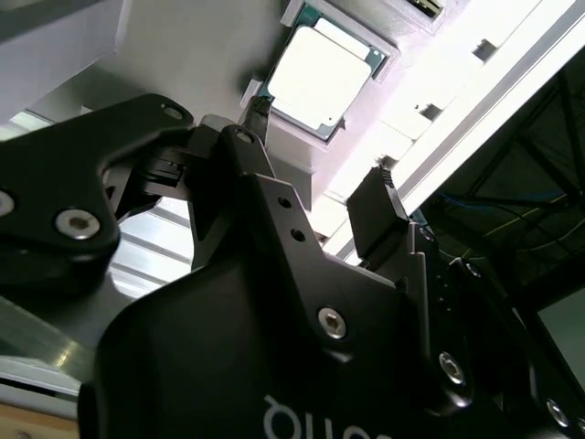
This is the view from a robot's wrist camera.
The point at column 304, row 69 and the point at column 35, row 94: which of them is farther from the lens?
Out of the point at column 304, row 69 and the point at column 35, row 94, the one further from the camera is the point at column 304, row 69.
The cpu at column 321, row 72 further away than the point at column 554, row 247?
No.
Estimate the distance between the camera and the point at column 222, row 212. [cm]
In camera coordinates, the point at column 222, row 212 has a depth of 10.3 centimeters.
